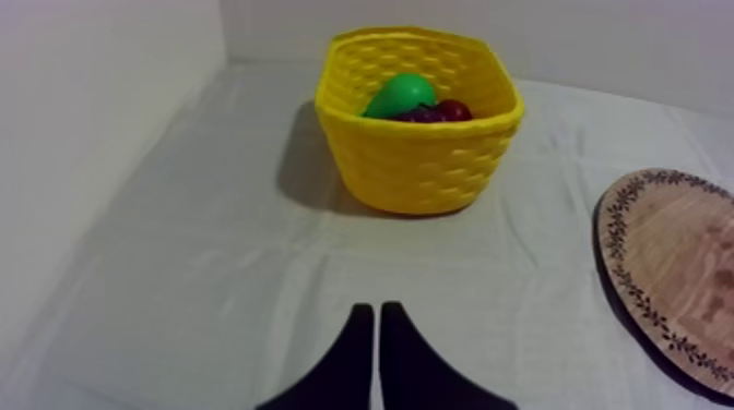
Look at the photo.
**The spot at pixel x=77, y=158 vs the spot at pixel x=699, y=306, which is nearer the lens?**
the spot at pixel x=699, y=306

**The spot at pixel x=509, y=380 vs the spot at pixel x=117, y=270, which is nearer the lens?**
the spot at pixel x=509, y=380

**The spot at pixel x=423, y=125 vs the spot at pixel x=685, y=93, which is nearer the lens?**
the spot at pixel x=423, y=125

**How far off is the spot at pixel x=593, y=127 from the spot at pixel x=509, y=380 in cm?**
about 40.1 centimeters

